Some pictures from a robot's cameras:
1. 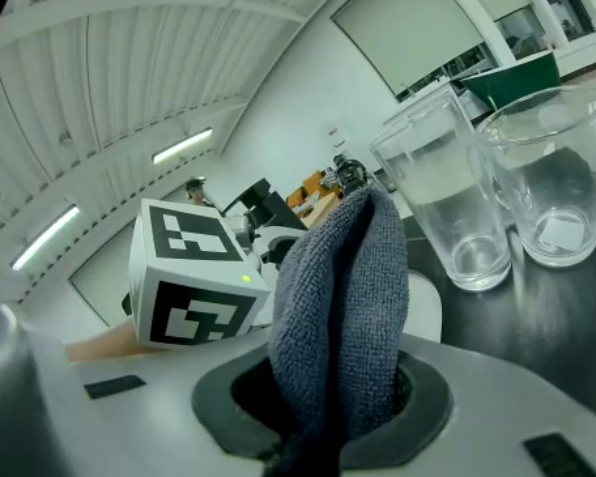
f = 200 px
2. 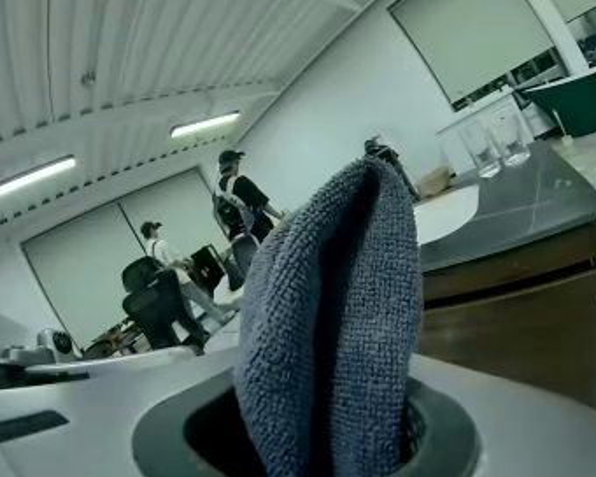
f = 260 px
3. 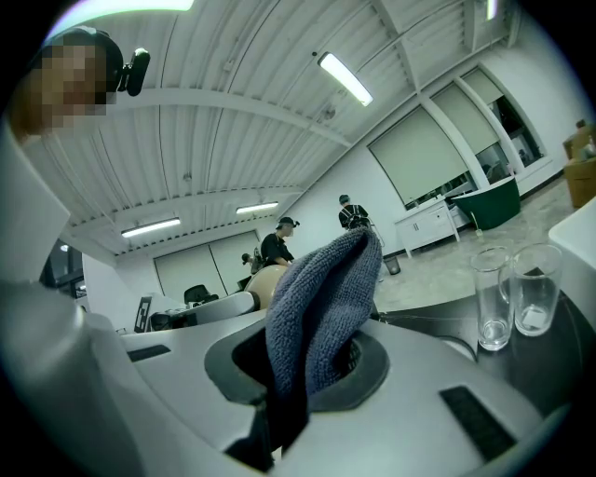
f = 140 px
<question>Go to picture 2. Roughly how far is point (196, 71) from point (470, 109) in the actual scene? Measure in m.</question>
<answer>3.33 m or so.</answer>
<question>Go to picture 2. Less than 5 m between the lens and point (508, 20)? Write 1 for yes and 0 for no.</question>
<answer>1</answer>
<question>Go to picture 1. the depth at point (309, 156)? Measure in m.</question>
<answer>Around 3.69 m.</answer>
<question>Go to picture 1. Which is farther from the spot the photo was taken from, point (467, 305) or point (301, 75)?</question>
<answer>The more distant is point (301, 75).</answer>
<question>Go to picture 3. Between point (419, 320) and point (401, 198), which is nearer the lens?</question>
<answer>Point (419, 320), I think.</answer>
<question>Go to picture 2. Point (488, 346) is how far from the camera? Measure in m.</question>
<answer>That's 0.38 m.</answer>
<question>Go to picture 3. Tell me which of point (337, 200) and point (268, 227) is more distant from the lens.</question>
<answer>Point (268, 227) lies farther out.</answer>
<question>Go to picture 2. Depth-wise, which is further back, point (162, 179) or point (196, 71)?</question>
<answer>Point (162, 179) is the farther one.</answer>
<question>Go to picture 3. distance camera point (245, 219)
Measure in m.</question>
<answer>Roughly 4.77 m from the viewpoint.</answer>
